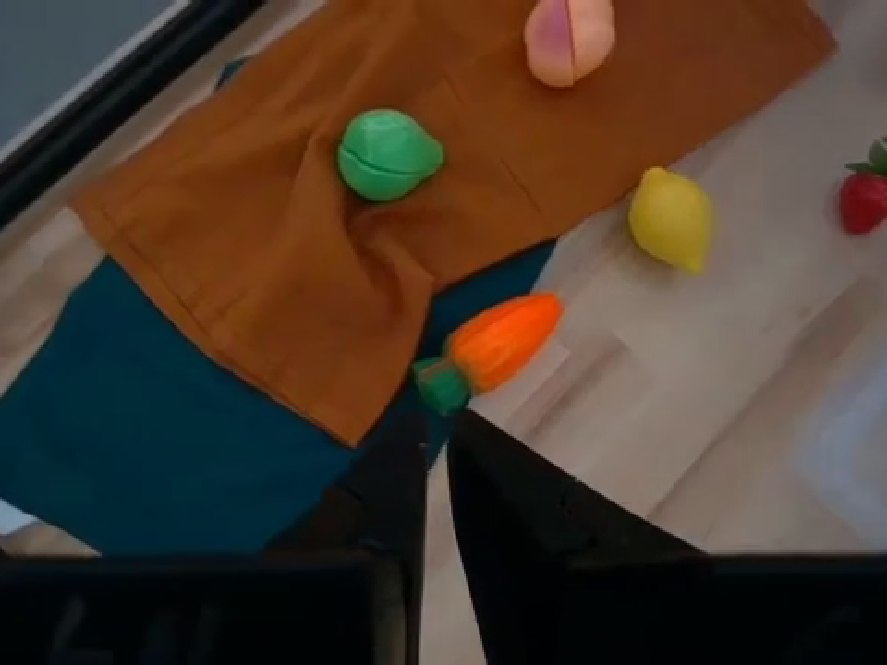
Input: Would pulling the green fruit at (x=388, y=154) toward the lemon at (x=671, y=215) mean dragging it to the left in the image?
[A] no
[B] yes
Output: [A] no
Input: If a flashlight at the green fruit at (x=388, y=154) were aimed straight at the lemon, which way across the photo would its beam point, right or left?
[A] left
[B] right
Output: [B] right
